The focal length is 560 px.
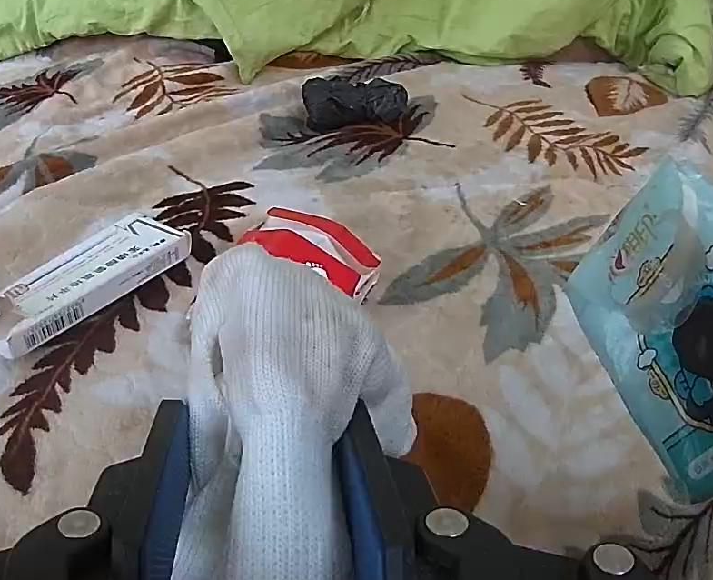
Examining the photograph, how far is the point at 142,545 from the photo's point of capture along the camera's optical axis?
0.237 feet

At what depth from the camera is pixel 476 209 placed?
355mm

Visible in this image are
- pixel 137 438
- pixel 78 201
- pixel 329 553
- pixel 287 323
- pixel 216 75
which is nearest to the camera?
pixel 329 553

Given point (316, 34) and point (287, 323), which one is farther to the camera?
point (316, 34)

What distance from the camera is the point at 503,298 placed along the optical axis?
293mm

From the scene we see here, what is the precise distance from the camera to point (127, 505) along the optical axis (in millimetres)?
80

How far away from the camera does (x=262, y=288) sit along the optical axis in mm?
120

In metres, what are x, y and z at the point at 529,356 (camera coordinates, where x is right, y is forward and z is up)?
(0.084, 0.260, -0.032)

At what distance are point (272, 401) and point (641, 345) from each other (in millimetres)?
100

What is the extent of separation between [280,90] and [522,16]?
32.2 cm

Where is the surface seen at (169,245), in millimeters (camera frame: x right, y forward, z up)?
(-96, 275, 23)

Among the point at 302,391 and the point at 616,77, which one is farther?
the point at 616,77

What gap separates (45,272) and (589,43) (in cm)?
71.6

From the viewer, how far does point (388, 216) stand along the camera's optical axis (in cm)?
34.2

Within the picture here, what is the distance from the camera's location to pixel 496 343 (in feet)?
0.874

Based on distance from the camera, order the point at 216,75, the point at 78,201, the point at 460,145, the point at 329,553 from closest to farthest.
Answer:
the point at 329,553, the point at 78,201, the point at 460,145, the point at 216,75

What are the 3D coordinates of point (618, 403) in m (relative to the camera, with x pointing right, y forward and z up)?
(0.123, 0.236, -0.052)

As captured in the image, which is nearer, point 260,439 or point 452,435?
point 260,439

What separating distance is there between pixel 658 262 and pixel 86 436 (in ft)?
0.691

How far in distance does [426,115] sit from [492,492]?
1.139 ft

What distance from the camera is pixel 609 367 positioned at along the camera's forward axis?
14.8cm

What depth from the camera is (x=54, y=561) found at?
64 mm
